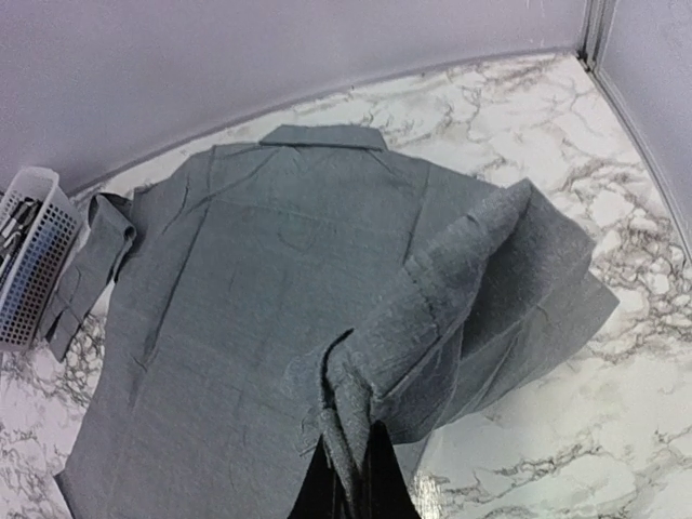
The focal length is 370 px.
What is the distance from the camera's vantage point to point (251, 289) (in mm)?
406

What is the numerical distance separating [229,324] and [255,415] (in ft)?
0.344

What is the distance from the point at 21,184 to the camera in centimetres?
57.7

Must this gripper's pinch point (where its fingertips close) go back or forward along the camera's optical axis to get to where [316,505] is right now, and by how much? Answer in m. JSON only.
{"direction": "back", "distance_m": 0.033}

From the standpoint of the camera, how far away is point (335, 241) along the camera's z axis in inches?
15.66

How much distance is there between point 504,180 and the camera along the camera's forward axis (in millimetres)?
373

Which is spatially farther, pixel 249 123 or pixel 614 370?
pixel 249 123

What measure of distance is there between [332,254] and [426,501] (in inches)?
10.31

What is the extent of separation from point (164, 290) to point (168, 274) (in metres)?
0.022

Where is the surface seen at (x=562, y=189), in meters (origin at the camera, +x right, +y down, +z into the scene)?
(0.244, -0.072, 0.348)

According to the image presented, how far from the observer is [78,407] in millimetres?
421

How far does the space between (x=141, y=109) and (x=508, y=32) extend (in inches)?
22.43

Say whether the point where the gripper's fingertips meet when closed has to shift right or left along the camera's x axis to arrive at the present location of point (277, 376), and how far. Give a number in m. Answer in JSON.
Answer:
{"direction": "left", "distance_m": 0.061}

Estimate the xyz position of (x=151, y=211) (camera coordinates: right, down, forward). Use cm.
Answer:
(-28.0, -6.8, 51.4)

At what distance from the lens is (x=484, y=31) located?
1.406 ft

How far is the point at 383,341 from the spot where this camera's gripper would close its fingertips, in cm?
3.2

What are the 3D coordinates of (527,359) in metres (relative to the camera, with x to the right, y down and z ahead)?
(0.165, 0.089, 0.286)

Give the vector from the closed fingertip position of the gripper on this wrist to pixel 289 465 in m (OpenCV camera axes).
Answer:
(-0.047, 0.147, 0.222)

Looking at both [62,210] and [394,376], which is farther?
[62,210]

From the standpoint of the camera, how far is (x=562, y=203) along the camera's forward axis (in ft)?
1.123

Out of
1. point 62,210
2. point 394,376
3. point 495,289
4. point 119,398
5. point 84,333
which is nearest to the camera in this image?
point 394,376

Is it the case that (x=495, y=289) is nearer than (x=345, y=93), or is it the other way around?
(x=495, y=289)

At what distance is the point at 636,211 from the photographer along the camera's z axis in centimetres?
31.1

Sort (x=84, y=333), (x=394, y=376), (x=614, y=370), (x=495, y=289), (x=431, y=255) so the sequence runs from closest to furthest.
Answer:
(x=394, y=376)
(x=431, y=255)
(x=495, y=289)
(x=614, y=370)
(x=84, y=333)

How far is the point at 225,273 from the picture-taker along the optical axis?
42.5cm

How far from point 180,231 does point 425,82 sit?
389 mm

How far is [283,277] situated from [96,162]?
1.610ft
